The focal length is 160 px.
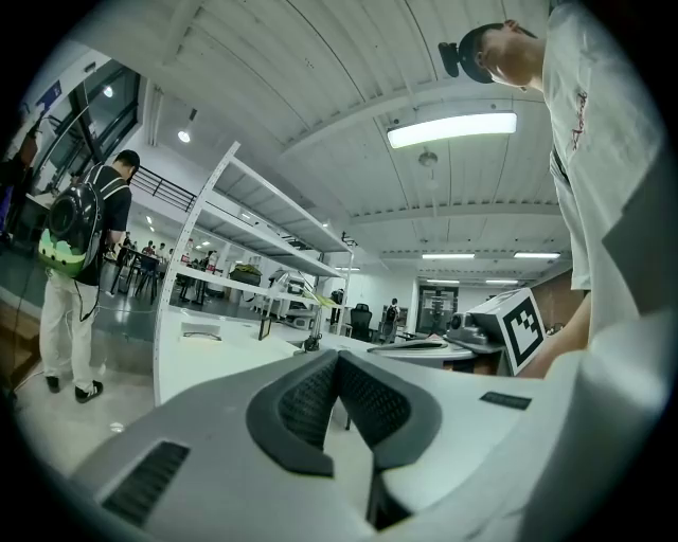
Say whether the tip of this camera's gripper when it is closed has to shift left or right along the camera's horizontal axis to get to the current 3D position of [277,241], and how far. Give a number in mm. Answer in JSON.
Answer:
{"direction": "left", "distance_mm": 516}

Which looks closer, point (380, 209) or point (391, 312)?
point (380, 209)

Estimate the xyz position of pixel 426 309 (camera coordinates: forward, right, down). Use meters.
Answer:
(5.305, 3.226, 1.501)

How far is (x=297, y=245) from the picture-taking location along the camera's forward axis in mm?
5650

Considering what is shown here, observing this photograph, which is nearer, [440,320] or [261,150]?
[261,150]

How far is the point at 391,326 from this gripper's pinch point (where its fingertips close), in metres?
5.19

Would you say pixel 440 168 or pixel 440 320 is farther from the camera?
pixel 440 320

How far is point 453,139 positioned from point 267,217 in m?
2.33

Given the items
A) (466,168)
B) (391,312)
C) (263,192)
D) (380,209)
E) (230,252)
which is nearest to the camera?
(263,192)

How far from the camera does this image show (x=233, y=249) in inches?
242.09

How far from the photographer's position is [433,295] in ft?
17.33

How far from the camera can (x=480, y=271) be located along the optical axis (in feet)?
14.77

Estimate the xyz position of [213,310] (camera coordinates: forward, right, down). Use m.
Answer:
(2.920, -2.722, 0.923)

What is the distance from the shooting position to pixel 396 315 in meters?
4.77

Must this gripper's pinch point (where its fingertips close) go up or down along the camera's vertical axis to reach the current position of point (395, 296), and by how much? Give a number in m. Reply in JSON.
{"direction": "down", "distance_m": 0.875}

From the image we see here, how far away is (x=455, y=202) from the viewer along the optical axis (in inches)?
86.56

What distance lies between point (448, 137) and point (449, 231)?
2.47 metres

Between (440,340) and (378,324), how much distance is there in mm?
5308

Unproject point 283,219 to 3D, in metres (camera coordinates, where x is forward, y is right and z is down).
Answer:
(1.745, -0.629, -0.567)

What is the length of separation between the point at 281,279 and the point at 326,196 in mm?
2449

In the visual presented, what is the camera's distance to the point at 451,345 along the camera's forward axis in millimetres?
145

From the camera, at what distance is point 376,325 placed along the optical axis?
5040 millimetres

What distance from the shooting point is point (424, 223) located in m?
2.99

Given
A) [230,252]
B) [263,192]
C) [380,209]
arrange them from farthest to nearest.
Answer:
[230,252], [380,209], [263,192]

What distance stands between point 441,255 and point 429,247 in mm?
532

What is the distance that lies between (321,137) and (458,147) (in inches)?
61.84

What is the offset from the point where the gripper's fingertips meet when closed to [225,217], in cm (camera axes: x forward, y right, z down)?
(79.7, -75.7, -39.4)
